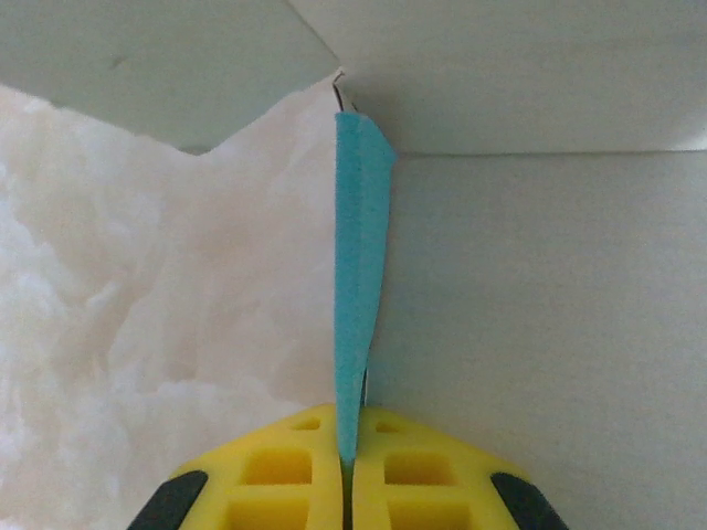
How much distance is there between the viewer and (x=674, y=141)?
0.243 feet

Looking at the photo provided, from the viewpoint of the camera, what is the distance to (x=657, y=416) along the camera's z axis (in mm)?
74

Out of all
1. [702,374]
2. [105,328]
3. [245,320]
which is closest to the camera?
[702,374]

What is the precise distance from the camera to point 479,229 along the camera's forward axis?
8.8 centimetres

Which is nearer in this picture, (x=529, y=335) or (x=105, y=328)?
(x=529, y=335)

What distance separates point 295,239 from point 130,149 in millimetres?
64

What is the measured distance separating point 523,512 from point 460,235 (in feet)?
0.168

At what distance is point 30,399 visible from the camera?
0.464 ft

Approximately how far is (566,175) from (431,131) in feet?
0.088

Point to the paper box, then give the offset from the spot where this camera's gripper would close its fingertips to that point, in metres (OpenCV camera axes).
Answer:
(552, 310), offset (0.038, -0.026, -0.012)

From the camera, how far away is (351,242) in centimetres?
7.0

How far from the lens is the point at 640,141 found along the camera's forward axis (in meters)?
0.076

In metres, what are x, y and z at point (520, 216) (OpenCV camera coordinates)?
(0.034, -0.010, 0.085)

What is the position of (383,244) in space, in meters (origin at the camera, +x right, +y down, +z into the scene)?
(0.008, -0.005, 0.091)

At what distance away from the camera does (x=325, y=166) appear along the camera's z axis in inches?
4.03

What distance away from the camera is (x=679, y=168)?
75 millimetres

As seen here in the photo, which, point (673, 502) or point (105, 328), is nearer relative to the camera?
point (673, 502)

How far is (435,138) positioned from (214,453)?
70mm
